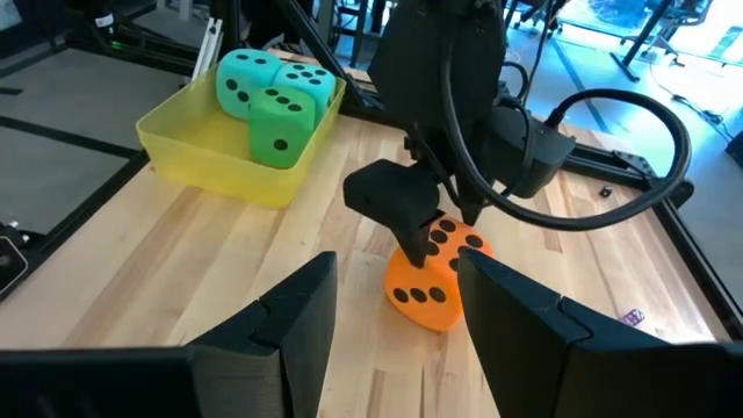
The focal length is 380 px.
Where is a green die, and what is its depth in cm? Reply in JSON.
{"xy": [282, 106], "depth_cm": 45.4}
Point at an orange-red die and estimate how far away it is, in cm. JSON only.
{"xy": [422, 289], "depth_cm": 33.0}
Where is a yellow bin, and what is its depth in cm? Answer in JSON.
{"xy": [192, 114], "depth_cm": 51.0}
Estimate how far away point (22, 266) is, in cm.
32.0
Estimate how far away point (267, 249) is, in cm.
40.3
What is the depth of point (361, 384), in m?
0.318
